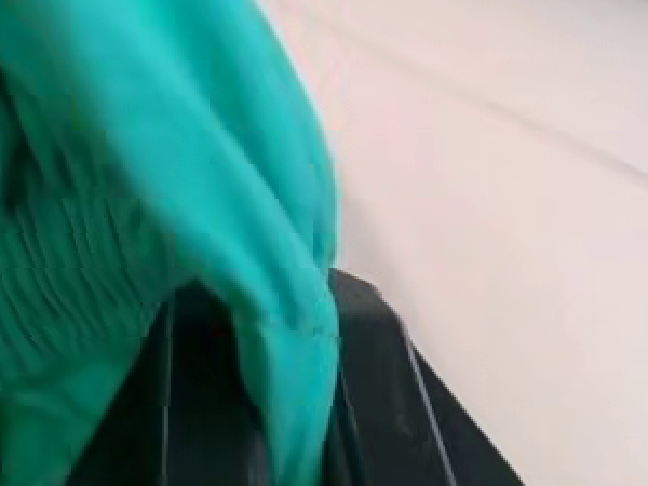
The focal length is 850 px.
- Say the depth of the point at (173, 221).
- 66 mm
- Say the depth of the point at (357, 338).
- 69 mm
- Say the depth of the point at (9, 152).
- 104 mm
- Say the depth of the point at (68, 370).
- 107 mm
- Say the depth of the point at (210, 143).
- 67 mm
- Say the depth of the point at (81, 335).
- 106 mm
